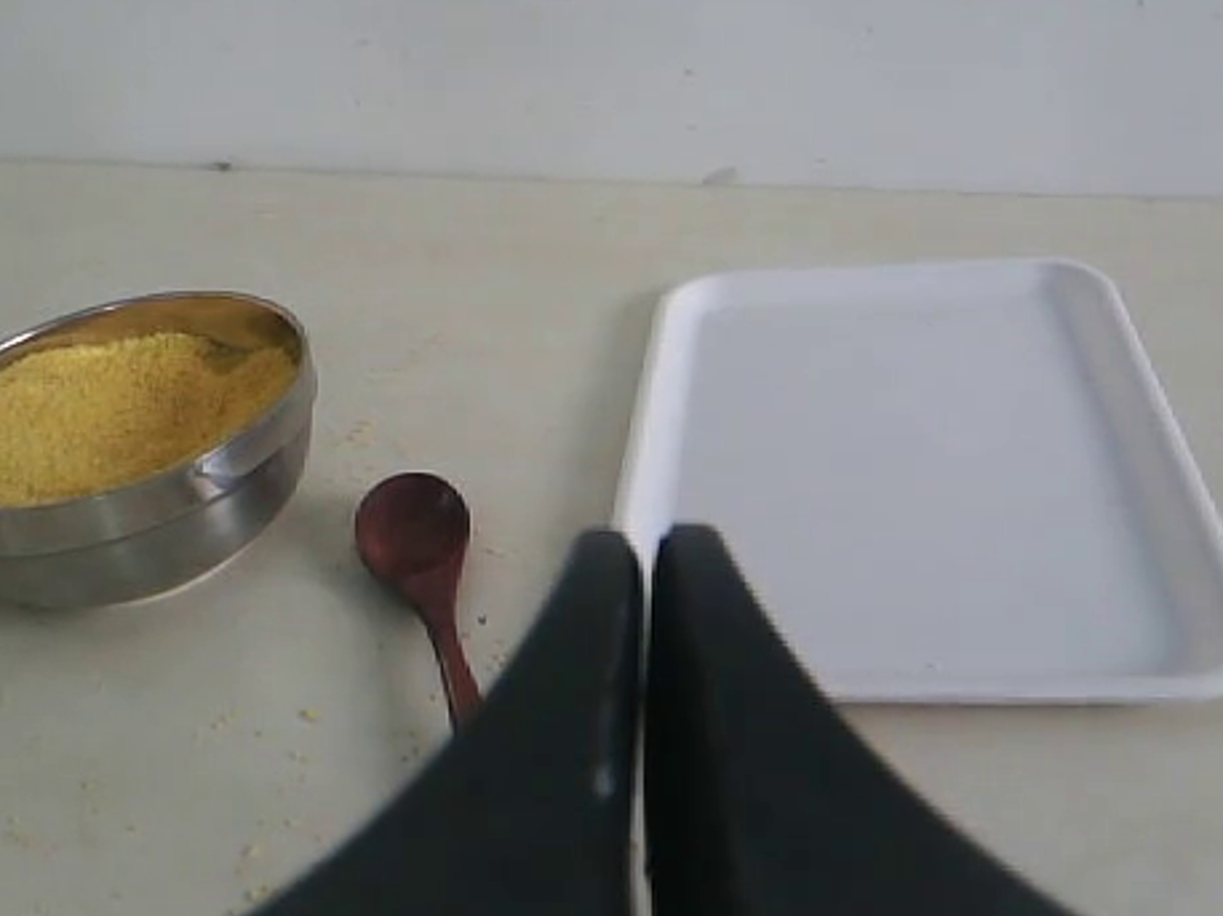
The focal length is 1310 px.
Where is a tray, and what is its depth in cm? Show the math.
Position in the image: (935, 458)
Opposite edges: (620, 480), (1202, 480)
Size in pixels = 1202 - 620 = 582 px
Physical size ≈ 19.8 cm
Distance = focal length * physical size / size in pixels = 1310 * 19.8 / 582 = 44.6 cm
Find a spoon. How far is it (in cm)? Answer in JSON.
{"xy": [412, 519], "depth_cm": 46.4}
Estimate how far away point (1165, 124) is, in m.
0.636
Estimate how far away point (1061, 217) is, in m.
0.650
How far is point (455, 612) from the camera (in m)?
0.432
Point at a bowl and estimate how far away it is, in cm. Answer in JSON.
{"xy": [134, 540], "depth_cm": 41.8}
